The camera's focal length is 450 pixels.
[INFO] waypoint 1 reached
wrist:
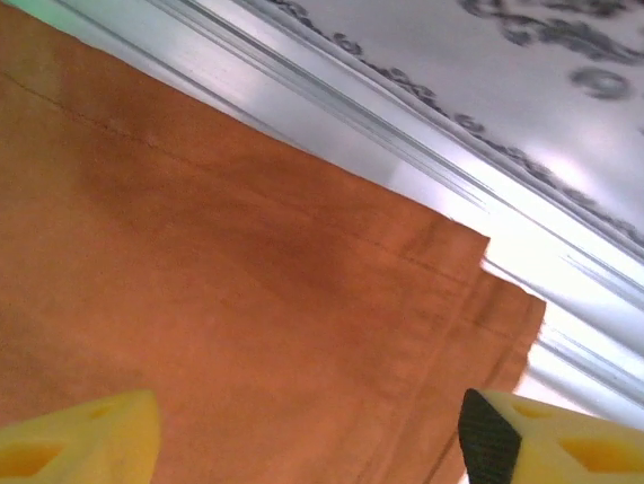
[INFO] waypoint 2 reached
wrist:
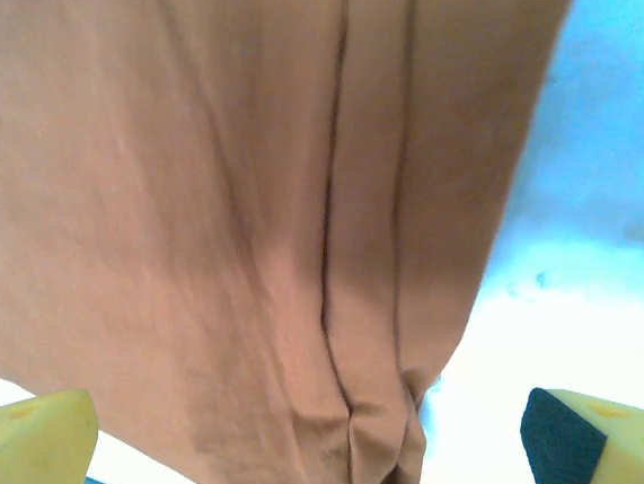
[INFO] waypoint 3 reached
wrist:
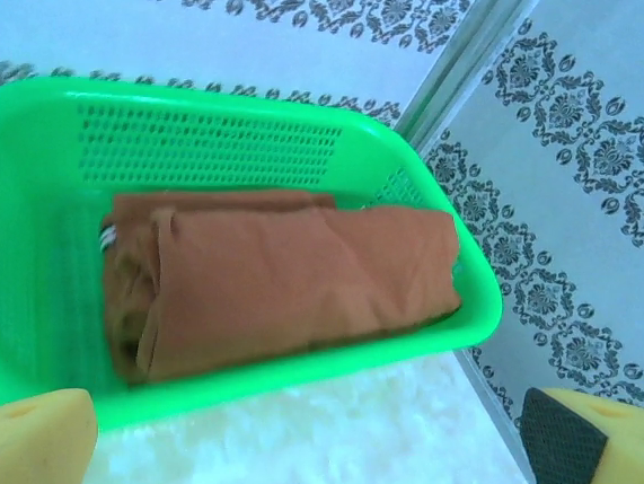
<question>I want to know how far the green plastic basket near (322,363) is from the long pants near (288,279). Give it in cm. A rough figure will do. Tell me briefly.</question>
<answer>Close to 6 centimetres.</answer>
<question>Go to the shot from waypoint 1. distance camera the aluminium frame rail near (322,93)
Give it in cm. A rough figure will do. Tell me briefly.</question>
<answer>18 centimetres, roughly.</answer>
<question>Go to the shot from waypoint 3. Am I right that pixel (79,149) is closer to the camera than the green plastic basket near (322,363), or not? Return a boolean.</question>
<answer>false</answer>
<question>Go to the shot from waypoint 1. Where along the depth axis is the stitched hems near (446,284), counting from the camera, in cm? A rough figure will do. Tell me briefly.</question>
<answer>Approximately 16 centimetres.</answer>
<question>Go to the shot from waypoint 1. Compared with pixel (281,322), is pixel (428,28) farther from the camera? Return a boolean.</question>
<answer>false</answer>
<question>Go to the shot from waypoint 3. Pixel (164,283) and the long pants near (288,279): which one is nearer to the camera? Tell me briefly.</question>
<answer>Going with pixel (164,283).</answer>
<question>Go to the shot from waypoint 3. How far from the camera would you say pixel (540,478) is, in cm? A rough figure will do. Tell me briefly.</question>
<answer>Roughly 9 centimetres.</answer>
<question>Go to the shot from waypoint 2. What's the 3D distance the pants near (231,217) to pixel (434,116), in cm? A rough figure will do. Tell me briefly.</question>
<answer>Straight line: 9 centimetres.</answer>
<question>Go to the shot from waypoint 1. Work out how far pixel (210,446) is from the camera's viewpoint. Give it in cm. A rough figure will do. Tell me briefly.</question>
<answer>About 16 centimetres from the camera.</answer>
